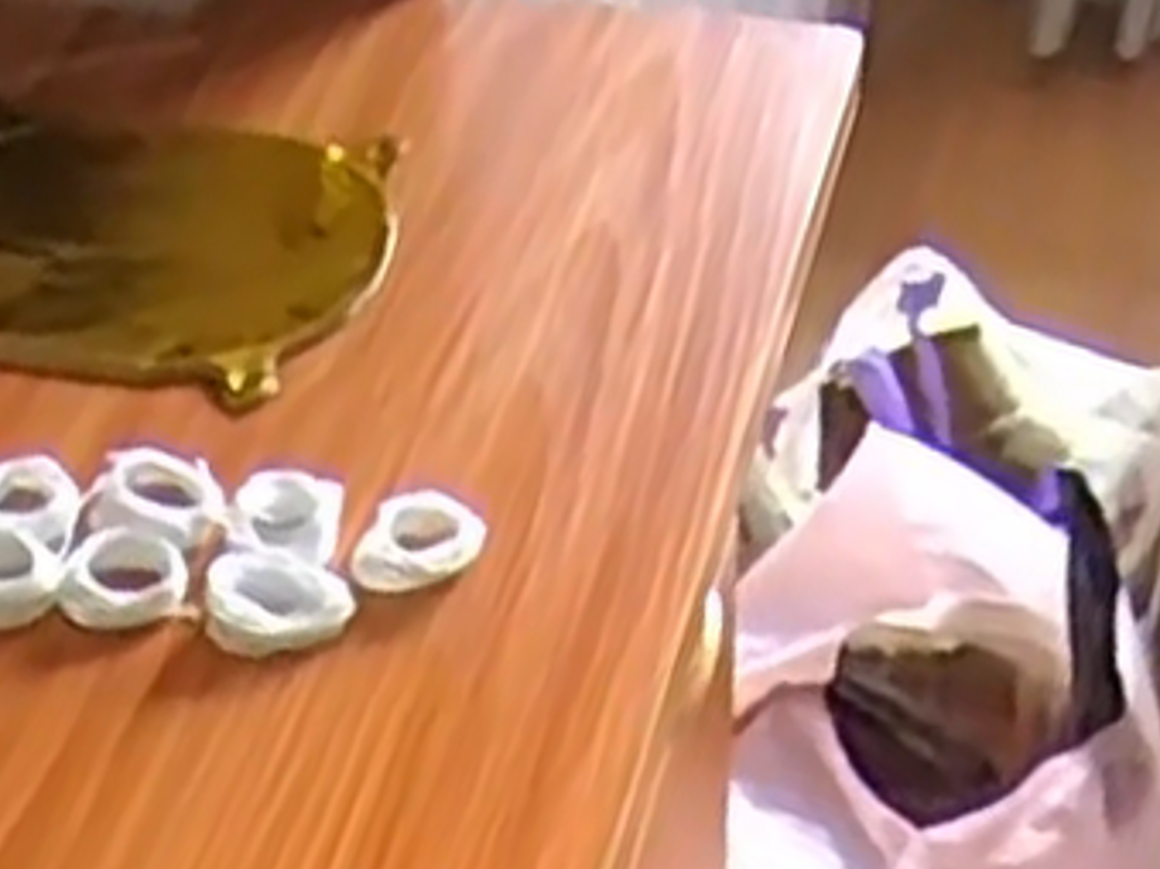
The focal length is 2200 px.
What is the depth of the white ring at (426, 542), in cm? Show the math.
Edges: (353, 546), (484, 546)
Actual size ≈ 3.2 cm
Size in pixels = 484 - 353 = 131 px
Depth = focal length · actual size / size in pixels = 2200 · 3.2 / 131 = 53.7 cm
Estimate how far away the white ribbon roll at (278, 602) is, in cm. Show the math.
Edges: (201, 602), (355, 602)
Actual size ≈ 3.7 cm
Size in pixels = 355 - 201 = 154 px
Depth = focal length · actual size / size in pixels = 2200 · 3.7 / 154 = 52.9 cm
